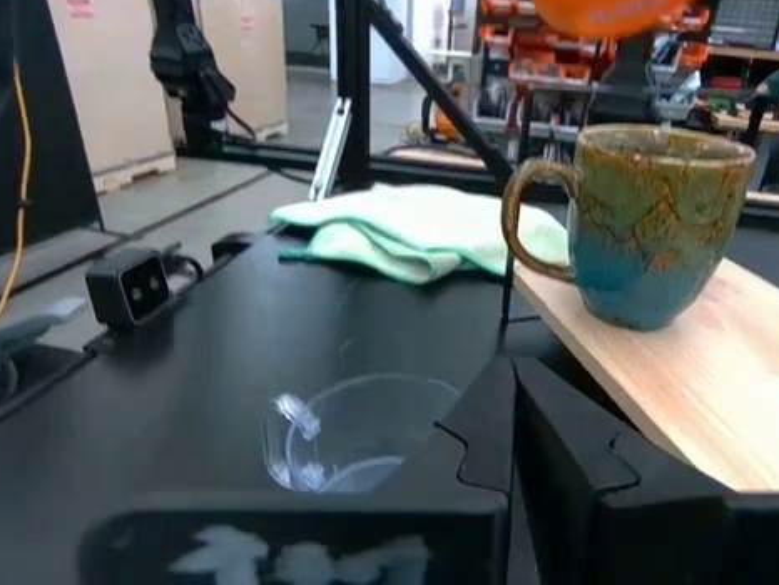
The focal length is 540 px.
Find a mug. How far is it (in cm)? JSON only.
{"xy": [657, 181], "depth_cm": 28.3}
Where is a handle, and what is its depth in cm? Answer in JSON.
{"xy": [534, 167], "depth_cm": 31.5}
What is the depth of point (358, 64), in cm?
70.8
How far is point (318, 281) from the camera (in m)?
0.48
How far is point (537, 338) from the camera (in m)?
0.42
